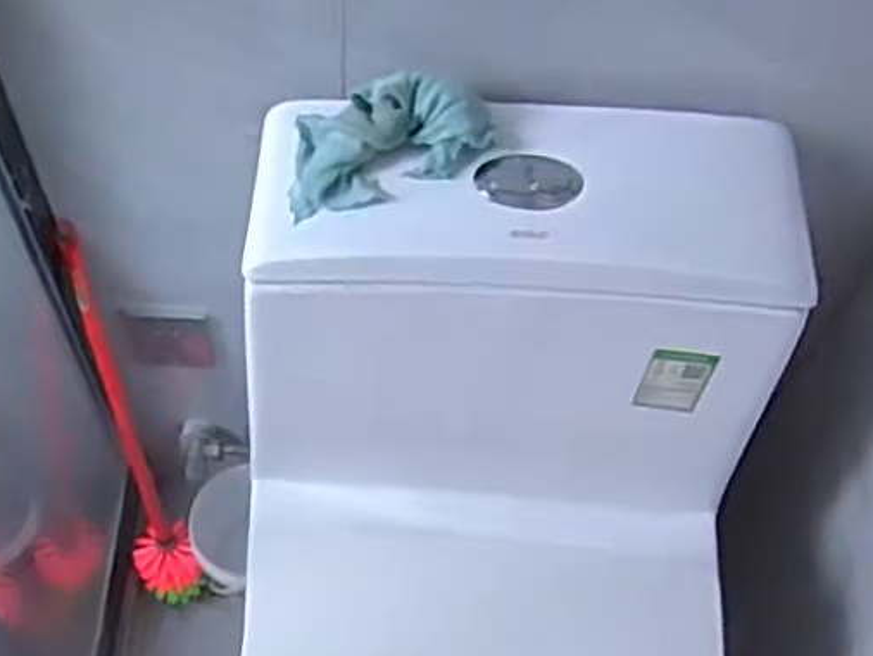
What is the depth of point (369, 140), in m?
0.656
